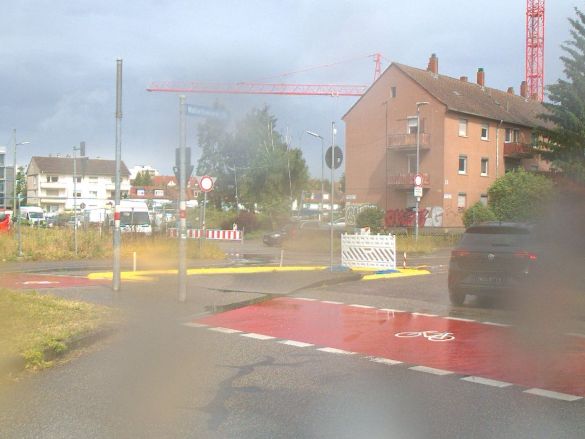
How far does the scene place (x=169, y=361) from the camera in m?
8.59

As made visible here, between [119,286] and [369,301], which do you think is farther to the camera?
[119,286]

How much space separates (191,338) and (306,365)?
2376 millimetres

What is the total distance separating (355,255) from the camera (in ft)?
78.3

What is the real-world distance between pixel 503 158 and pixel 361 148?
39.8 feet

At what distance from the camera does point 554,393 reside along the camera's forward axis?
7.16 m

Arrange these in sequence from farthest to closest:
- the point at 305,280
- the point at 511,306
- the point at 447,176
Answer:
the point at 447,176 → the point at 305,280 → the point at 511,306

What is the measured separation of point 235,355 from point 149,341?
4.63ft

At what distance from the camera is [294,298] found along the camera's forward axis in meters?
15.2

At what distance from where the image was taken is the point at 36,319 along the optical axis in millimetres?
10524

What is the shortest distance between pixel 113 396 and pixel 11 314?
487cm

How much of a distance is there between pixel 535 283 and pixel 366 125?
50.1 meters

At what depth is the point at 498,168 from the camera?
6445cm

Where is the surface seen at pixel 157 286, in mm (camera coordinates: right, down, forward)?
(-2953, 1404, 17226)

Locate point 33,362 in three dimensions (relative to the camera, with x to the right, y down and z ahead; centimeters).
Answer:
(-256, 135, 779)

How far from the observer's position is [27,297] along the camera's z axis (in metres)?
13.7

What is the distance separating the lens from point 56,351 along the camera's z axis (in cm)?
833

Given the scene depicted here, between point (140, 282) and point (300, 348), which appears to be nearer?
point (300, 348)

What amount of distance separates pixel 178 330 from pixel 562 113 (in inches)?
2175

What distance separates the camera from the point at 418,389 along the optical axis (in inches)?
286

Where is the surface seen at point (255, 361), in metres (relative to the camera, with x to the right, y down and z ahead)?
(-0.41, 1.47, 8.56)

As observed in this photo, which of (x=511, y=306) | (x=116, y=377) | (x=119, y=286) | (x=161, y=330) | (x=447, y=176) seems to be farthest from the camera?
(x=447, y=176)

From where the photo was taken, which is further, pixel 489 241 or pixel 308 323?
pixel 489 241
